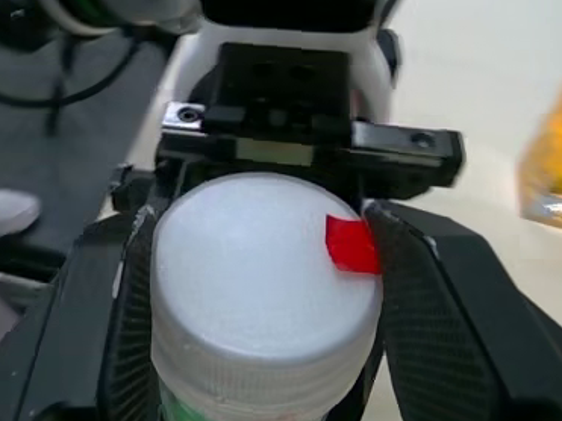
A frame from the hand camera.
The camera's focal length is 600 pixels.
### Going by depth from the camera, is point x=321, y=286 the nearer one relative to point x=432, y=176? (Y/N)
Y

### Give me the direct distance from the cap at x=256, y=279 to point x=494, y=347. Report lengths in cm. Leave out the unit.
4.0

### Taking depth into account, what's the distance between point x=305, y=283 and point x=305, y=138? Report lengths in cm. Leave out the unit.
5.1

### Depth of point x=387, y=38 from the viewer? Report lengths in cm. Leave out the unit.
19.3

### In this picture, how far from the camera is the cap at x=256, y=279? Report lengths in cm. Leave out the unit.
9.6

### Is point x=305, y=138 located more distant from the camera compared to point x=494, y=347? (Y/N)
Y

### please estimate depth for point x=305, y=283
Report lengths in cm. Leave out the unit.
9.7

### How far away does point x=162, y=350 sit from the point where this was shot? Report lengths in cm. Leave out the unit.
10.0

